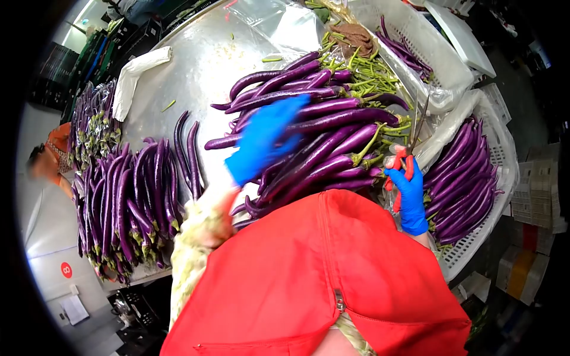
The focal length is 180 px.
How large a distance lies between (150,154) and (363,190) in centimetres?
80.6

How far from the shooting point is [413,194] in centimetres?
26.6

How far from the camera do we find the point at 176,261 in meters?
0.246

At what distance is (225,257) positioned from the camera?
251 millimetres

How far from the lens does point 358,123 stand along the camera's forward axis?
1.179 feet

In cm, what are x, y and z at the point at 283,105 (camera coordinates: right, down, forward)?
(-1.7, -11.7, 28.2)

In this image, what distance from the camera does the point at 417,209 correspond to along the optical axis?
26.9 cm

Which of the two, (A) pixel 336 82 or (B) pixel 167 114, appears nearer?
(A) pixel 336 82

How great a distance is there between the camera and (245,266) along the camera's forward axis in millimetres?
221

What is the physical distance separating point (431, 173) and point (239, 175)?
53.7cm

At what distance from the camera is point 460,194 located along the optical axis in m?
0.412

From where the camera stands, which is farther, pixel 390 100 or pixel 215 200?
pixel 390 100

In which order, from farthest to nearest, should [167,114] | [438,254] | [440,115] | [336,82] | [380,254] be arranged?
[167,114] > [440,115] > [336,82] > [438,254] > [380,254]

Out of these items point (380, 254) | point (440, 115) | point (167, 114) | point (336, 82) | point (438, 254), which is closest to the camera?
point (380, 254)

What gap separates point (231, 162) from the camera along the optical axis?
284 millimetres

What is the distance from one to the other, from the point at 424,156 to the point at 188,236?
0.543m

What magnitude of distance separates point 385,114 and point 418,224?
234 mm

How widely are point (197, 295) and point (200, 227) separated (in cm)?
12.0

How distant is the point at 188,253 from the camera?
0.247 metres

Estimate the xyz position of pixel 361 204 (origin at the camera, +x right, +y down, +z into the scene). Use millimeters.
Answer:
(129, 51, 326)

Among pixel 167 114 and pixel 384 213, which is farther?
pixel 167 114

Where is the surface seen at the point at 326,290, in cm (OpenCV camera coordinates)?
(3.2, 10.9, 15.0)

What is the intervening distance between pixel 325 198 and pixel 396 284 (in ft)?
0.552
